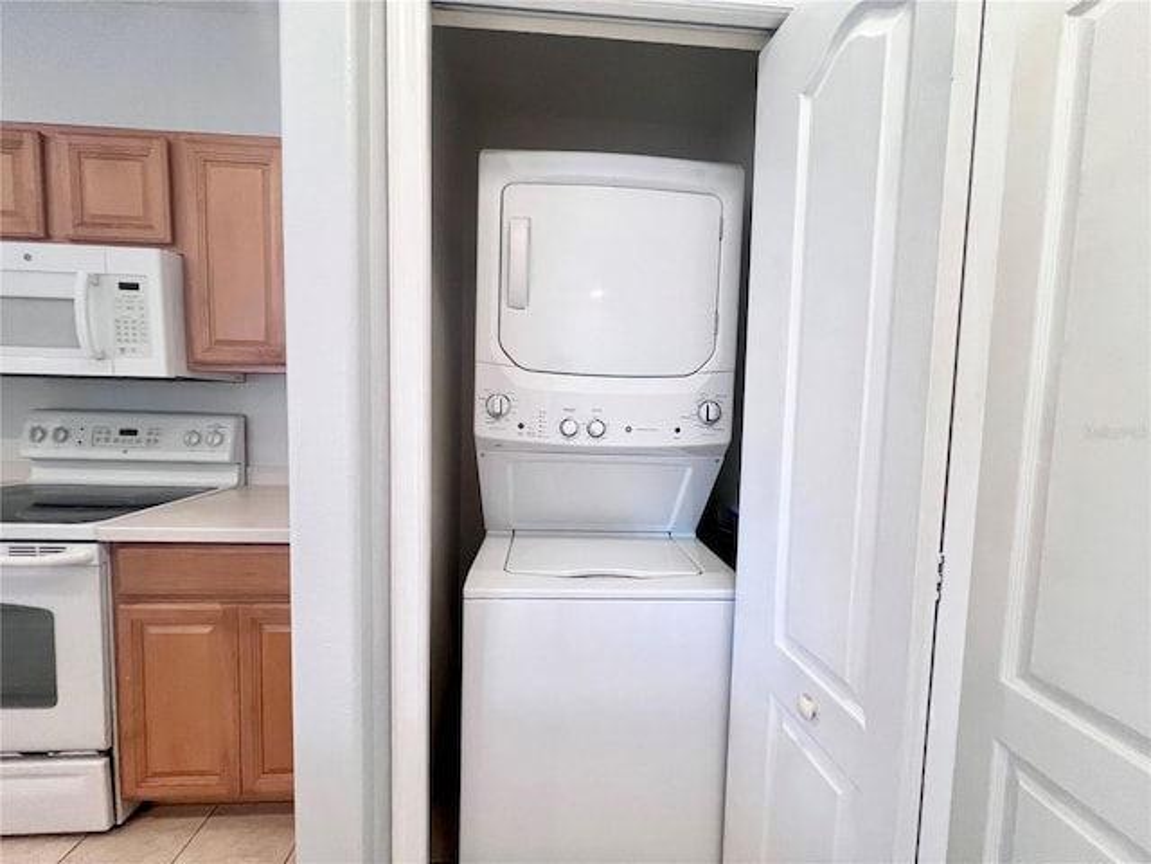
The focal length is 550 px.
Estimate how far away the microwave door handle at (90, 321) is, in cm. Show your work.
Edges: (82, 271), (92, 359)
Physical size ≈ 28.2 cm
Size in pixels = √((92 − 82)² + (359 − 271)²) = 89 px
Depth = focal length × physical size / size in pixels = 550 × 28.2 / 89 = 174.3 cm
